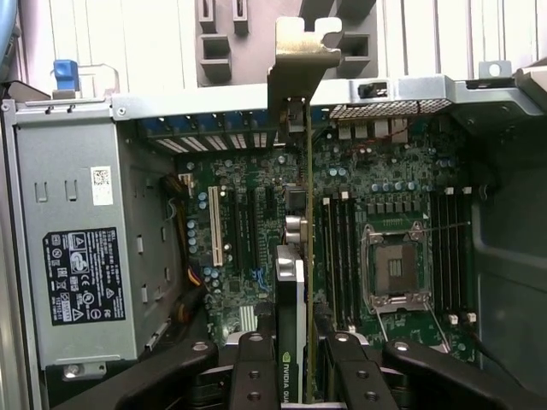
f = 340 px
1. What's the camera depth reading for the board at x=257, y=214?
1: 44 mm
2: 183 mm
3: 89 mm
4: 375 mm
4
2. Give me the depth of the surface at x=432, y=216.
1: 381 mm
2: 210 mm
1
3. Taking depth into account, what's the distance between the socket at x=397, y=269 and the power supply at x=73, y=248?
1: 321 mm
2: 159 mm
1
